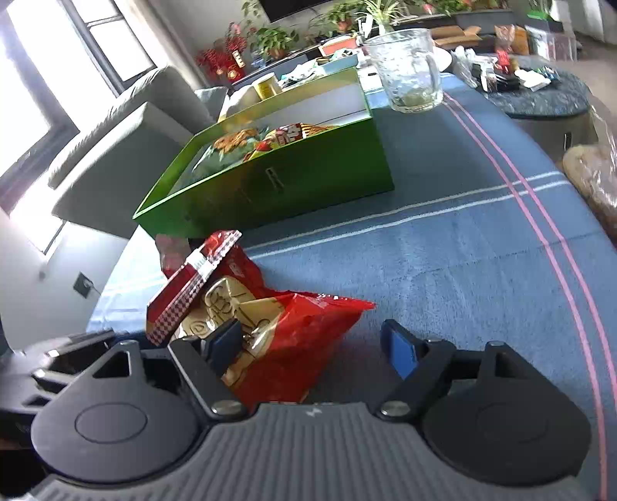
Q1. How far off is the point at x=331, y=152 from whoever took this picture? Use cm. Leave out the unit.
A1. 20.8

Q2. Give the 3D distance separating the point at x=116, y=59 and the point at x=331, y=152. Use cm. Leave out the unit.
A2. 230.3

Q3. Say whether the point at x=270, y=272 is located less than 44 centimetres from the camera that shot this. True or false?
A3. True.

